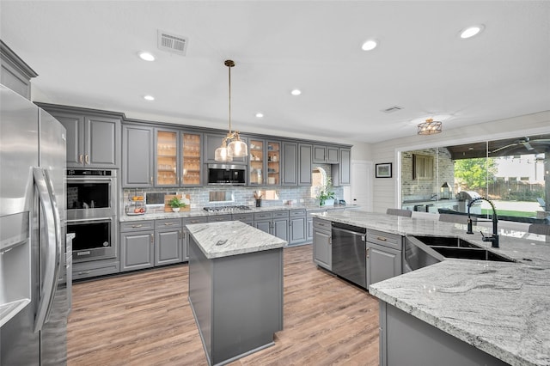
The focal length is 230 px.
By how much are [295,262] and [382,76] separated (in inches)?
123

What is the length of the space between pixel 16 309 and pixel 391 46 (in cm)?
300

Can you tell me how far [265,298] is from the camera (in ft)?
6.64

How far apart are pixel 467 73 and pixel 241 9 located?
259cm

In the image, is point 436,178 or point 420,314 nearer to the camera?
point 420,314

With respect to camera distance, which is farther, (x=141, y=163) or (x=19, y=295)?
(x=141, y=163)

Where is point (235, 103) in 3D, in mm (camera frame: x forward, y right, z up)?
(3666, -625, 1243)

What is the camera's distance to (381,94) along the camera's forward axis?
3.28 meters

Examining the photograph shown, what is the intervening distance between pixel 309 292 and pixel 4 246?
286 cm

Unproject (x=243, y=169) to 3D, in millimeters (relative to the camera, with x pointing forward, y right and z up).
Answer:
(4793, -641, 272)

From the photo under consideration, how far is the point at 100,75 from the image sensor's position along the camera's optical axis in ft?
8.80

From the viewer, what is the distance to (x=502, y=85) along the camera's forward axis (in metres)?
2.96

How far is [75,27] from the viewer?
1879 millimetres

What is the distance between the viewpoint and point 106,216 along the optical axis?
3.40 m

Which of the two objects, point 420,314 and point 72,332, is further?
point 72,332

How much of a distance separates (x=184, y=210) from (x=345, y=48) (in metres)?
3.69

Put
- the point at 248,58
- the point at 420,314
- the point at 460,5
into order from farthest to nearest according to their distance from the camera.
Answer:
the point at 248,58 → the point at 460,5 → the point at 420,314

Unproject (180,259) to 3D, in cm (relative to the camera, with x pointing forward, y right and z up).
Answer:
(392, -159, -127)

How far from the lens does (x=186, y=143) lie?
434 centimetres

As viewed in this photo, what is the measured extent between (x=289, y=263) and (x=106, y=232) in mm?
2862

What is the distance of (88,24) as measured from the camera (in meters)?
1.86

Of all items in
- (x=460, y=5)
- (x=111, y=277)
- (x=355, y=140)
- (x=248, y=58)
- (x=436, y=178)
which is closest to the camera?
(x=460, y=5)

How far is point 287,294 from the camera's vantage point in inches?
117
